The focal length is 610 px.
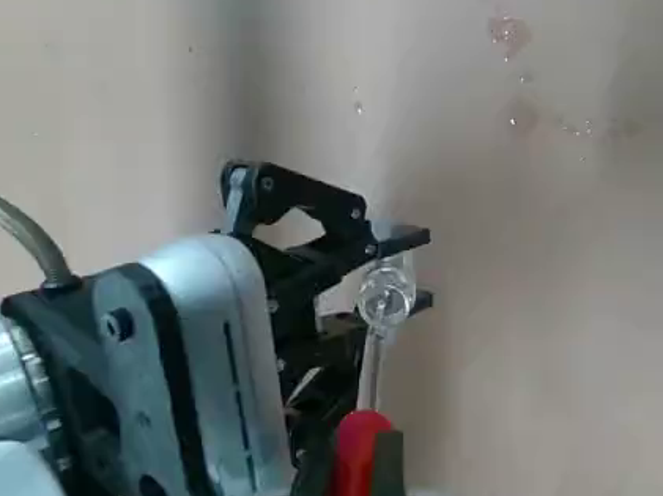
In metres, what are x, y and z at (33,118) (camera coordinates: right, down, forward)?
(-0.312, -0.136, 0.673)

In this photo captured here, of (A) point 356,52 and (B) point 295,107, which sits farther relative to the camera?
(B) point 295,107

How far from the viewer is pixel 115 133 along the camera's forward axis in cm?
61.3

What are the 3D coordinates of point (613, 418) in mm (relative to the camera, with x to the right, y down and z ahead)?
(197, 120, 409)

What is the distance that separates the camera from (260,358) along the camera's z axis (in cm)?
15.3

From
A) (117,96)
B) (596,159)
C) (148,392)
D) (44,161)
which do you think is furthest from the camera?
(44,161)

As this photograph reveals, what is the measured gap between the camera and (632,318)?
38.9 centimetres

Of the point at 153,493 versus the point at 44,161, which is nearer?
the point at 153,493

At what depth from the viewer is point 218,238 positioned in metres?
0.15

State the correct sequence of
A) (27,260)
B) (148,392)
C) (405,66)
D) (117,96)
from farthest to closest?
1. (27,260)
2. (117,96)
3. (405,66)
4. (148,392)

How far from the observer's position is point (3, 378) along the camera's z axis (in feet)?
0.57

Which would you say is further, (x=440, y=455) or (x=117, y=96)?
(x=117, y=96)

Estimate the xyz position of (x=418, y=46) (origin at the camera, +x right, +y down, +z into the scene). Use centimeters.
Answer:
(6.2, -14.5, 43.3)

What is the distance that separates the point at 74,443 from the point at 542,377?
1.110 feet

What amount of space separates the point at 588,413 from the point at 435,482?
0.480 ft

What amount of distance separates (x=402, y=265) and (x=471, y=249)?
16.4 centimetres

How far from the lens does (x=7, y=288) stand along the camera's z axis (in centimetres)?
75.3

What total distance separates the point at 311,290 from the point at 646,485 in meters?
0.31

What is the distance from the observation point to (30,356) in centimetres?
18.3

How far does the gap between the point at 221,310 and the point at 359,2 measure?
368 millimetres

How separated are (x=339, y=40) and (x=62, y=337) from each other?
1.168 feet

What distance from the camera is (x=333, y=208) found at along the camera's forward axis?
0.27 metres

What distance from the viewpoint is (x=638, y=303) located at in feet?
1.26
